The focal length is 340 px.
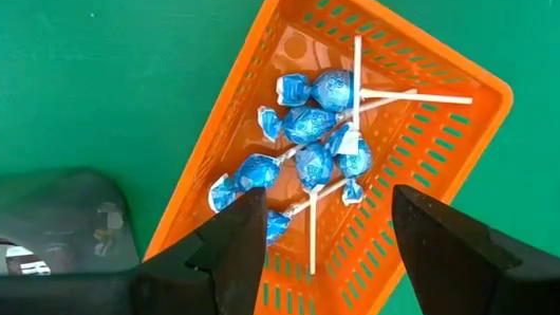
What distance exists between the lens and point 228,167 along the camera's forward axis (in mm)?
197

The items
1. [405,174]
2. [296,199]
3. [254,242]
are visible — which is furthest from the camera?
[296,199]

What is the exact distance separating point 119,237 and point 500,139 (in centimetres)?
23.7

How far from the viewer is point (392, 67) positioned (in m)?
0.175

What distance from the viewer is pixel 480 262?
63 mm

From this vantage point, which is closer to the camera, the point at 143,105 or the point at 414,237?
the point at 414,237

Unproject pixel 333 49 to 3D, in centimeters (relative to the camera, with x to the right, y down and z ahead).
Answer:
(2.9, -5.8, 18.3)

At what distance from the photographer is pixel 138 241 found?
0.210 meters

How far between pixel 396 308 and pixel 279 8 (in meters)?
0.215

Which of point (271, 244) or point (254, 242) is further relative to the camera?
point (271, 244)

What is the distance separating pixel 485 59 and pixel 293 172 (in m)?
0.132

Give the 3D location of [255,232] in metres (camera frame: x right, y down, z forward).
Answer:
(-0.006, 0.018, 0.085)

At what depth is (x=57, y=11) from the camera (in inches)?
6.68

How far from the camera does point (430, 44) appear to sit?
13.3 cm

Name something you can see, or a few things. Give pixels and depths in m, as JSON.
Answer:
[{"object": "orange tray", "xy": [402, 28], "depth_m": 0.130}]

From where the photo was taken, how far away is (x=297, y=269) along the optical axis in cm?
21.2

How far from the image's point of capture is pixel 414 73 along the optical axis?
0.168 metres

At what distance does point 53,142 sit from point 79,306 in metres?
0.184
